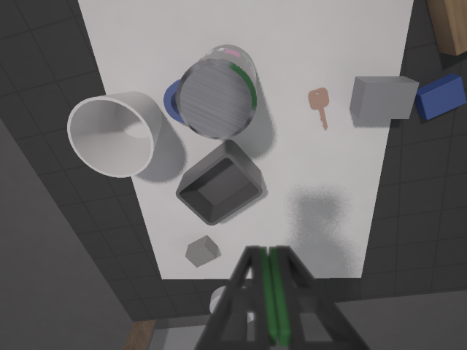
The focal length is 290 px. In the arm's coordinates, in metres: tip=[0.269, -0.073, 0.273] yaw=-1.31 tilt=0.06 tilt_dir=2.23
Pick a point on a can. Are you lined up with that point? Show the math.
Can: at (219, 93)
Spot straight below the gripper: (257, 81)
Error right in the image ~ -0.032 m
Error up in the image ~ 0.015 m, after correcting for the viewing angle (in raw pixels, the point is below the landing spot)
Image right, in the arm's axes = (cos(yaw), sin(yaw)) = (cos(-1.31), sin(-1.31)) = (0.258, -0.966)
Image up, in the arm's axes = (-sin(yaw), cos(yaw)) = (0.966, 0.258)
Move = error right * image right + error up * image up = -0.032 * (0.258, -0.966) + 0.015 * (0.966, 0.258) = (0.006, 0.035) m
Goal = tip + move = (0.269, -0.073) + (0.006, 0.035) = (0.275, -0.038) m
Length of the move = sqrt(0.006**2 + 0.035**2) = 0.036 m
Lined up (within 0.02 m)? 0.036 >= 0.02, so no
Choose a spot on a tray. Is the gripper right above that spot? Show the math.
Tray: at (220, 184)
Spot straight below the gripper: (257, 81)
Error right in the image ~ -0.048 m
Error up in the image ~ -0.142 m
Image right, in the arm's axes = (cos(yaw), sin(yaw)) = (cos(-1.31), sin(-1.31)) = (0.258, -0.966)
Image up, in the arm's axes = (-sin(yaw), cos(yaw)) = (0.966, 0.258)
Move = error right * image right + error up * image up = -0.048 * (0.258, -0.966) + (-0.142) * (0.966, 0.258) = (-0.150, 0.010) m
Goal = tip + move = (0.269, -0.073) + (-0.150, 0.010) = (0.119, -0.063) m
Length of the move = sqrt((-0.150)**2 + 0.010**2) = 0.150 m
Lined up (within 0.02 m)? 0.150 >= 0.02, so no
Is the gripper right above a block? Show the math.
Block: at (383, 97)
Spot straight below the gripper: (257, 81)
Error right in the image ~ 0.131 m
Error up in the image ~ -0.008 m
Image right, in the arm's axes = (cos(yaw), sin(yaw)) = (cos(-1.31), sin(-1.31)) = (0.258, -0.966)
Image up, in the arm's axes = (-sin(yaw), cos(yaw)) = (0.966, 0.258)
Move = error right * image right + error up * image up = 0.131 * (0.258, -0.966) + (-0.008) * (0.966, 0.258) = (0.026, -0.129) m
Goal = tip + move = (0.269, -0.073) + (0.026, -0.129) = (0.295, -0.202) m
Length of the move = sqrt(0.026**2 + (-0.129)**2) = 0.132 m
Lined up (within 0.02 m)? 0.132 >= 0.02, so no
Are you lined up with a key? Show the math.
Key: at (319, 103)
Spot straight below the gripper: (257, 81)
Error right in the image ~ 0.074 m
Error up in the image ~ -0.024 m
Image right, in the arm's axes = (cos(yaw), sin(yaw)) = (cos(-1.31), sin(-1.31)) = (0.258, -0.966)
Image up, in the arm's axes = (-sin(yaw), cos(yaw)) = (0.966, 0.258)
Move = error right * image right + error up * image up = 0.074 * (0.258, -0.966) + (-0.024) * (0.966, 0.258) = (-0.004, -0.078) m
Goal = tip + move = (0.269, -0.073) + (-0.004, -0.078) = (0.265, -0.151) m
Length of the move = sqrt((-0.004)**2 + (-0.078)**2) = 0.078 m
Lined up (within 0.02 m)? 0.078 >= 0.02, so no
